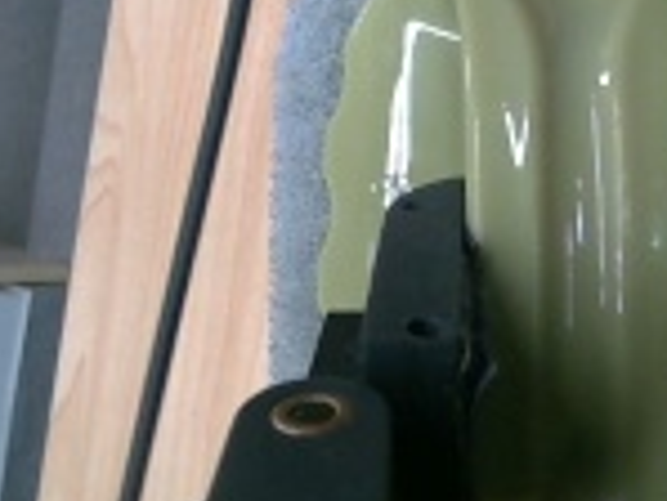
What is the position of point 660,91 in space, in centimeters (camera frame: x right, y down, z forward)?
(3.2, -1.5, 9.0)

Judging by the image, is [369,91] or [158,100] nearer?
[369,91]

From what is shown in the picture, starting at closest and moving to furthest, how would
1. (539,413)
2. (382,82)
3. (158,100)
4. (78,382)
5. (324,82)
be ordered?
1. (539,413)
2. (382,82)
3. (324,82)
4. (158,100)
5. (78,382)

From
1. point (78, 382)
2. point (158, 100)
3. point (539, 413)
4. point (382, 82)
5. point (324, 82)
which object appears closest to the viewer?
point (539, 413)

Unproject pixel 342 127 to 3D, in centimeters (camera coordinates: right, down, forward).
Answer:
(0.2, -1.6, 12.7)

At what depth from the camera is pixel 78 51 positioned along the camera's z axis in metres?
1.543

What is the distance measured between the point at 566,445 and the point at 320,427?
0.028 m

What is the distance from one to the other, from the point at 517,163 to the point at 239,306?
10.69 inches

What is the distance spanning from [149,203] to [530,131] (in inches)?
12.49

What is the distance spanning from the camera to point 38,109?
161.4cm

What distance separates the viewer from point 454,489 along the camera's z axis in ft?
0.258

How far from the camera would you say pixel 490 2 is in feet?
0.310

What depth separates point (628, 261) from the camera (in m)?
0.089

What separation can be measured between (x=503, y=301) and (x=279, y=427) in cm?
2.8

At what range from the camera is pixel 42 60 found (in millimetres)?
1606

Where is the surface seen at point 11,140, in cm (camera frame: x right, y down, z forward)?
(-51.8, -18.2, 166.6)

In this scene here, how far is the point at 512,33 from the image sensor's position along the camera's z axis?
3.67 inches

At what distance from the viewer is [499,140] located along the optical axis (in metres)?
0.093

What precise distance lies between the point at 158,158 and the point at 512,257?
0.314m

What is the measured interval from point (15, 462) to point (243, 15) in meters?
1.298

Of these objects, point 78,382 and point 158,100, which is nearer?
point 158,100

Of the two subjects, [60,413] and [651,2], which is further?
[60,413]

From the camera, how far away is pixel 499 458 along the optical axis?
0.295ft
